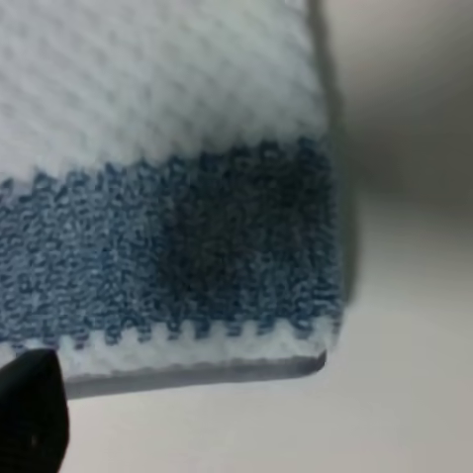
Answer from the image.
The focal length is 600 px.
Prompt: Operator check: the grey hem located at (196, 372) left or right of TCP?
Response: left

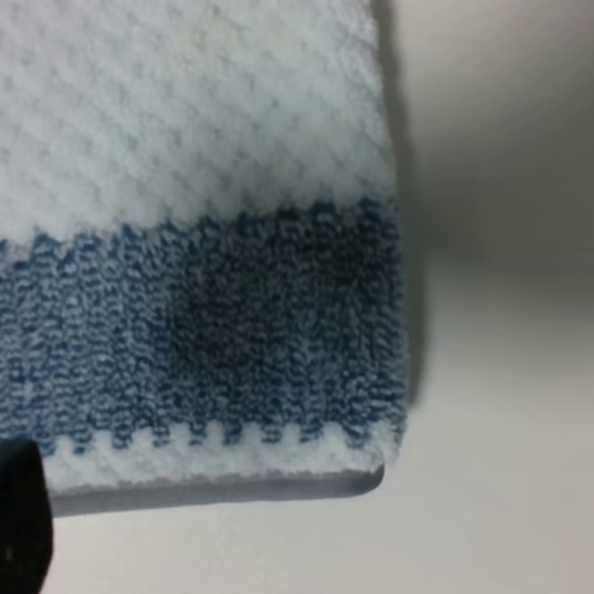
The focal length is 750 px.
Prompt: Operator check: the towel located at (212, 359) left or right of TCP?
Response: left

